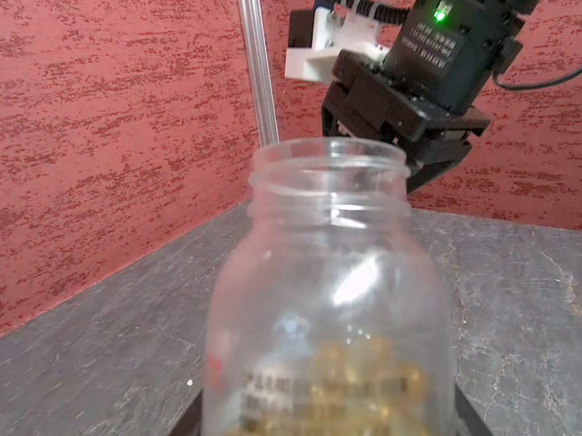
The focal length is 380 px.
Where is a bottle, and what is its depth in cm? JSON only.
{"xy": [329, 418], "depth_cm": 5.8}
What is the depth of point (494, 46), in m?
0.19
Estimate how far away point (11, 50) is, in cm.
46.9
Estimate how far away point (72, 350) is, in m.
0.43
